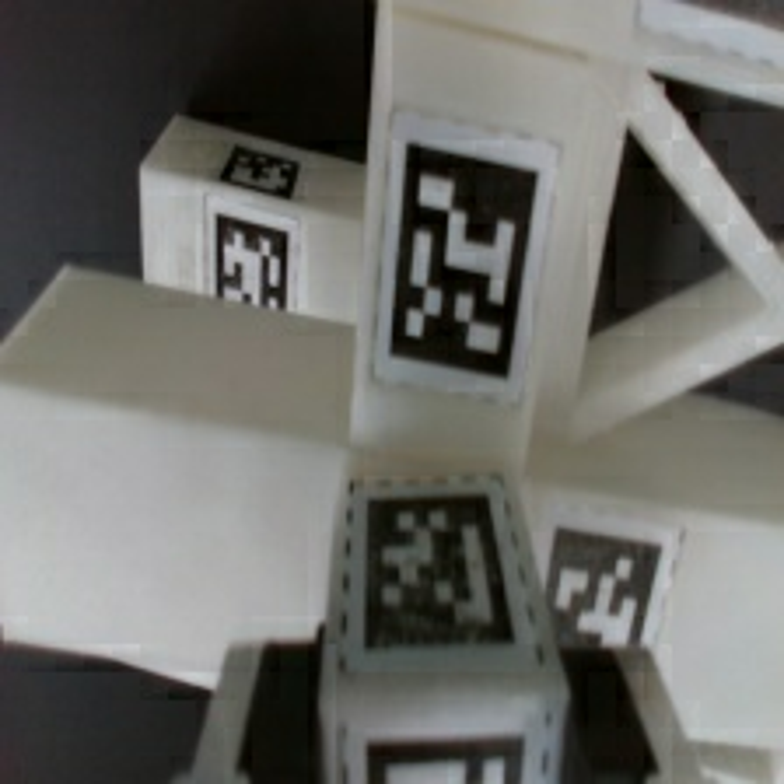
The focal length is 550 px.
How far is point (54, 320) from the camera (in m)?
0.105
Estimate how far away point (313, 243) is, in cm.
17.3
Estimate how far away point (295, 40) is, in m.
0.173
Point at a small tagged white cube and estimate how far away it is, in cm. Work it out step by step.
Pixel: (442, 659)
Edges: (327, 630), (547, 630)
Size in pixels = 547 - 327 = 220 px
True size ≈ 2.7 cm
Distance = focal length · true size / size in pixels = 550 · 2.7 / 220 = 6.8 cm
